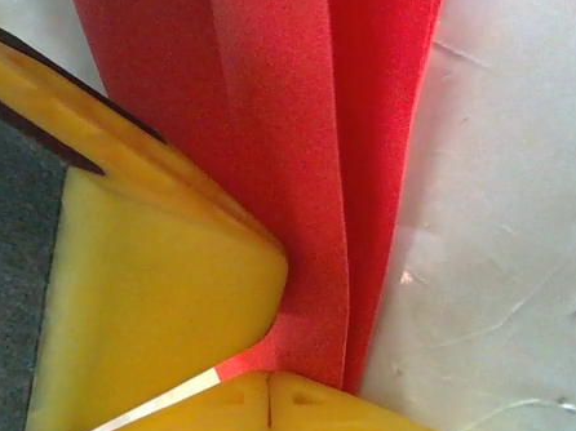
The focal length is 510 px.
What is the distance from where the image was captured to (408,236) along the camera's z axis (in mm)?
74

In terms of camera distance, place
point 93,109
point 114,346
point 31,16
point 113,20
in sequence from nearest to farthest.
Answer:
point 114,346 < point 93,109 < point 113,20 < point 31,16

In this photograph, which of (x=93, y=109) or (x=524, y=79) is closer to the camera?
(x=524, y=79)

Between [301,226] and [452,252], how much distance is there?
0.078ft

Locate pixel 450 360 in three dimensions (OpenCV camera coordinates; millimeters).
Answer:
(23, 21, 73)

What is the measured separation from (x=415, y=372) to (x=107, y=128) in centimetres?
6.0

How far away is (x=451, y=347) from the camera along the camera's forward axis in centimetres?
7.3

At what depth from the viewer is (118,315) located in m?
0.059

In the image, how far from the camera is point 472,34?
0.064 m

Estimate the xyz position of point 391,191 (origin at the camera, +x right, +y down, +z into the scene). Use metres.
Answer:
(0.015, -0.003, 0.073)

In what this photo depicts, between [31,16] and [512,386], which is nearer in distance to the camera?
[512,386]

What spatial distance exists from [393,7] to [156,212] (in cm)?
4.1

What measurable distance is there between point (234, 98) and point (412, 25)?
0.034m

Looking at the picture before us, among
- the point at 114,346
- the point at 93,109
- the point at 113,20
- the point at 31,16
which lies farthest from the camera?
the point at 31,16

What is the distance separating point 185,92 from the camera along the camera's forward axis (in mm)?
100

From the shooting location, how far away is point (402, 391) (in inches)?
3.11

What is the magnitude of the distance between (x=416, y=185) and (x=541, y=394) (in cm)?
3.1

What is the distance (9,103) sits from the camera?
0.059 metres

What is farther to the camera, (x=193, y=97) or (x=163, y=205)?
(x=193, y=97)

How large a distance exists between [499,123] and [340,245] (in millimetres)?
29

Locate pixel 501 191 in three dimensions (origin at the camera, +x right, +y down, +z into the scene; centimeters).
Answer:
(2.7, -0.3, 6.5)

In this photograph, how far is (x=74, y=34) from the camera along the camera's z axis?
0.122 meters

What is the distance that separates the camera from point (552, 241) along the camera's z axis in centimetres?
6.2
